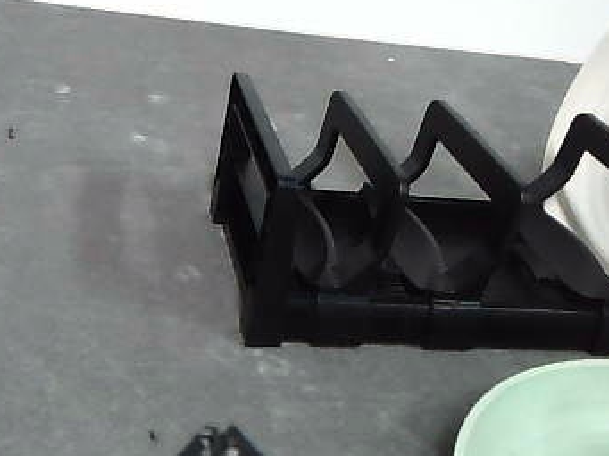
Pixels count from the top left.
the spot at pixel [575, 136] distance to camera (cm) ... 45
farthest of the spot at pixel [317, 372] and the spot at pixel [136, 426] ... spot at pixel [317, 372]
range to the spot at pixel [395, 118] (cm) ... 62
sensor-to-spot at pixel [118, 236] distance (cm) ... 39
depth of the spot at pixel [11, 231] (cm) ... 38
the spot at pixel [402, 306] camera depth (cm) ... 36
